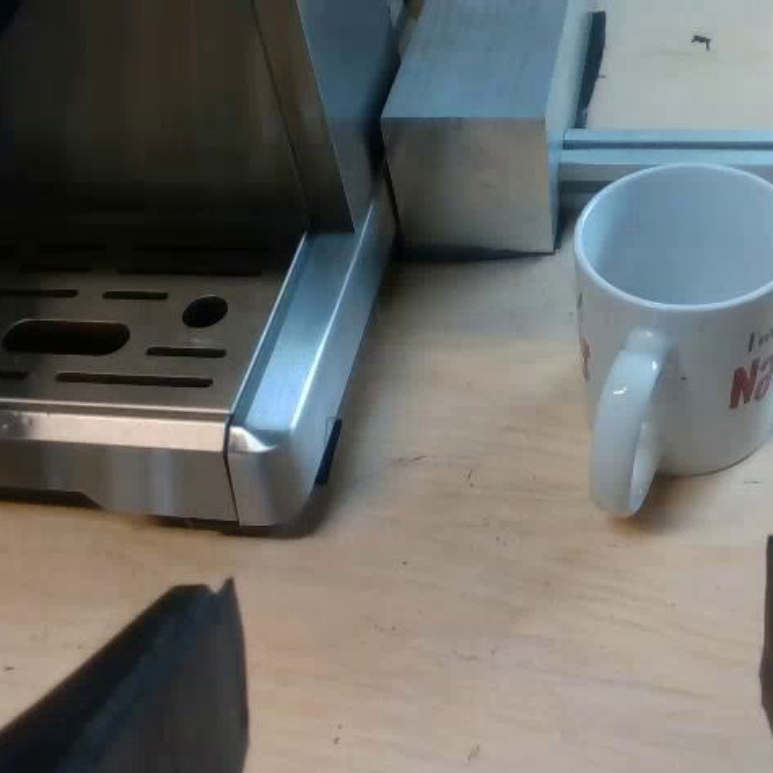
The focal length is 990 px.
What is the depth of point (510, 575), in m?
0.383
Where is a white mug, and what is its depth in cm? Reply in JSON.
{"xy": [689, 318], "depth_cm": 33.5}
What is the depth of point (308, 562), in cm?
39.8
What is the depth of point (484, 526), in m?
0.400
